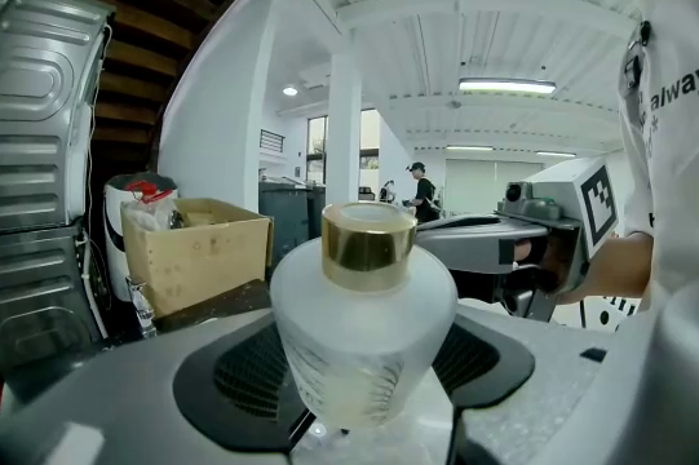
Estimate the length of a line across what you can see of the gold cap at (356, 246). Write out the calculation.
Actual size ≈ 3.5 cm
Edges: (322, 246), (411, 246)
Size in pixels = 411 - 322 = 89 px
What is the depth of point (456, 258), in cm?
14.1
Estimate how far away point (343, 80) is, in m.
1.663
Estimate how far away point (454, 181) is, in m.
6.272
